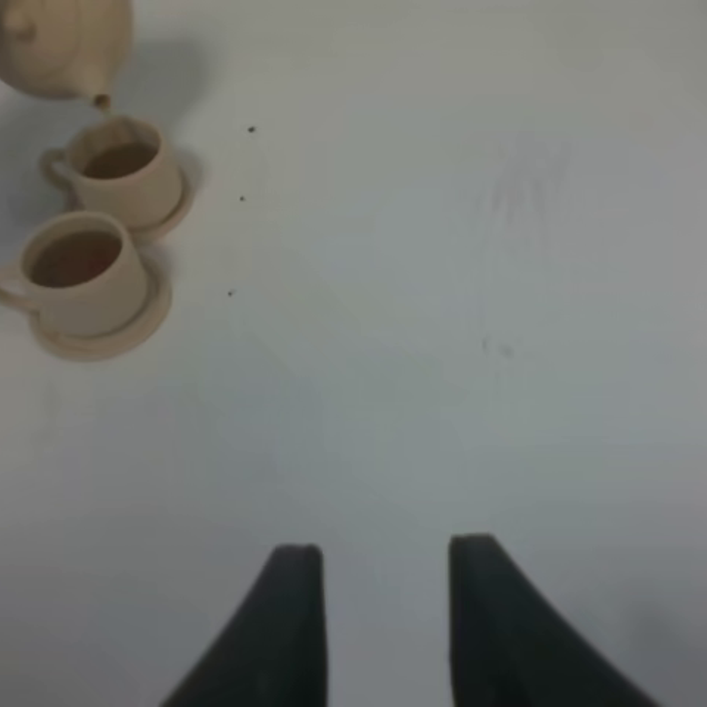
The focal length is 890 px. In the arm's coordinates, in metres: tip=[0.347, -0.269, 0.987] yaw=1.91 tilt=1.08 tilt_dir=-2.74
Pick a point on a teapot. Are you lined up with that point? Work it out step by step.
Teapot: pixel (46, 44)
Where the gripper would land if lowered straight down: below the picture
Gap right in the picture: about -0.145 m
Gap up in the picture: about 0.323 m
Picture right, in the arm's axes = (cos(yaw), sin(yaw)) = (cos(1.91), sin(1.91)) = (-0.333, 0.943)
Picture up, in the arm's axes = (-sin(yaw), cos(yaw)) = (-0.943, -0.333)
Move = gap right * picture right + gap up * picture up = -0.145 * (-0.333, 0.943) + 0.323 * (-0.943, -0.333) = (-0.256, -0.244) m
New position = tip + move = (0.347, -0.269) + (-0.256, -0.244) = (0.091, -0.513) m
Distance to move = sqrt((-0.256)^2 + (-0.244)^2) = 0.354 m
Lined up (within 0.02 m)? 0.354 >= 0.02, so no
